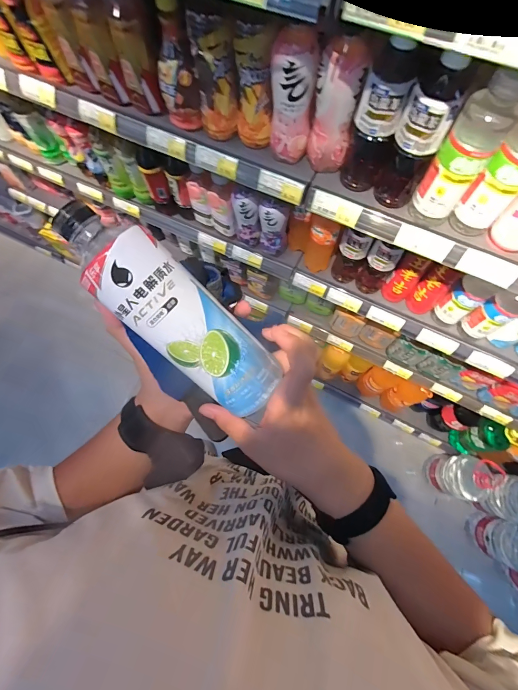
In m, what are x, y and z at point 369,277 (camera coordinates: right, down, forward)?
(0.263, -0.159, 0.779)

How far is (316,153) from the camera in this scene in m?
0.538

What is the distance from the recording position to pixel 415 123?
0.418 metres

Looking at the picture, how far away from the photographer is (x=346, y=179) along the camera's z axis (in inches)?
22.38

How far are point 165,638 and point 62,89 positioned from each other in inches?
34.07

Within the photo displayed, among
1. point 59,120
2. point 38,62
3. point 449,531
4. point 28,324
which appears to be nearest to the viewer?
point 38,62

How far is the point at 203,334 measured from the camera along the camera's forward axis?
261 mm

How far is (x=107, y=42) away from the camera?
0.531m

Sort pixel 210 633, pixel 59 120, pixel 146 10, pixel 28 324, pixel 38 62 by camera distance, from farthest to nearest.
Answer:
1. pixel 28 324
2. pixel 59 120
3. pixel 38 62
4. pixel 146 10
5. pixel 210 633

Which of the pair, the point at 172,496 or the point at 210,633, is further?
the point at 172,496

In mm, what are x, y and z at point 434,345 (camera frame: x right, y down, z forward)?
(424, 1, 796)

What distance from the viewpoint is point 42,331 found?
1.748m

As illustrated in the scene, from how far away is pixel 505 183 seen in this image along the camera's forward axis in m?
0.428

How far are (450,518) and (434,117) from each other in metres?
1.491

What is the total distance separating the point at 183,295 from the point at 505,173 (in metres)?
0.444

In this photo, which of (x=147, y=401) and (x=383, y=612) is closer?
(x=383, y=612)

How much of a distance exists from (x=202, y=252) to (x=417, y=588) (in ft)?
3.205

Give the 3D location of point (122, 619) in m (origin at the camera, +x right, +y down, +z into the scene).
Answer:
(-0.074, 0.148, 0.177)

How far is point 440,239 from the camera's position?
531mm

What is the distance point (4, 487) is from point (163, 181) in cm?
71.1

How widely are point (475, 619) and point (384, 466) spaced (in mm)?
1253

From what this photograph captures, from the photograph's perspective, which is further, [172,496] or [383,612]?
[172,496]

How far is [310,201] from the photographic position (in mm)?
585
